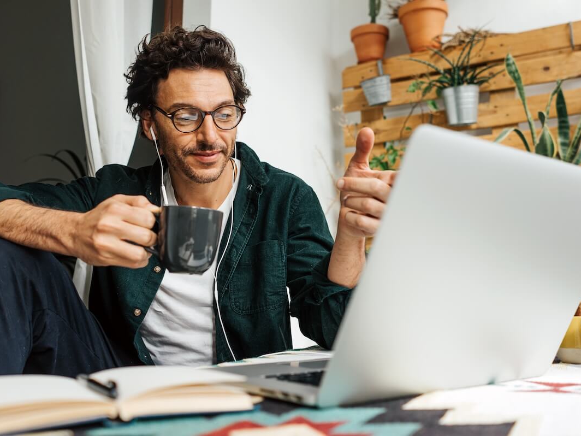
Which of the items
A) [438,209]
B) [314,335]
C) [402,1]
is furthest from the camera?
[402,1]

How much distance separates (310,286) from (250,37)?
1567 mm

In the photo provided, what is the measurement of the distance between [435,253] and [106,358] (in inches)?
31.3

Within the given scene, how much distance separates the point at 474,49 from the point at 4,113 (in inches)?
110

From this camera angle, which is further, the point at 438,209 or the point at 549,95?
the point at 549,95

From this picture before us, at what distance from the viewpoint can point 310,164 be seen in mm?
2821

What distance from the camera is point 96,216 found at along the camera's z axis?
2.69 feet

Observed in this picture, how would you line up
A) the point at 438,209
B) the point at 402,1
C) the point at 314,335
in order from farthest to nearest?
the point at 402,1 → the point at 314,335 → the point at 438,209

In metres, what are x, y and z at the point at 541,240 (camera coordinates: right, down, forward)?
(0.26, 0.02, 0.57)

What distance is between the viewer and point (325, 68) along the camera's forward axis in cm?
303

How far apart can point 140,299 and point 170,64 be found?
0.61 metres

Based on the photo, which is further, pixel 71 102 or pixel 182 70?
pixel 71 102

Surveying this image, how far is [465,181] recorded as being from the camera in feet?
1.54

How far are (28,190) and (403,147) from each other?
77.6 inches

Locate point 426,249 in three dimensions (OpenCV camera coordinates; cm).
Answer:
(12, 3, 48)

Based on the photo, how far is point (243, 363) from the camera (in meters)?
0.86

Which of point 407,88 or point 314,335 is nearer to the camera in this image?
point 314,335

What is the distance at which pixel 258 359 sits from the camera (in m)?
0.92

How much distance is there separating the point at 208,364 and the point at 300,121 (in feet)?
5.58

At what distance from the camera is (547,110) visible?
2263 millimetres

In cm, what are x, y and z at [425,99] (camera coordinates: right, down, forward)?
(68, -59, 273)

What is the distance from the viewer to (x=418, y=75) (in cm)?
275

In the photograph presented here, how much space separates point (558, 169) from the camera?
53 centimetres
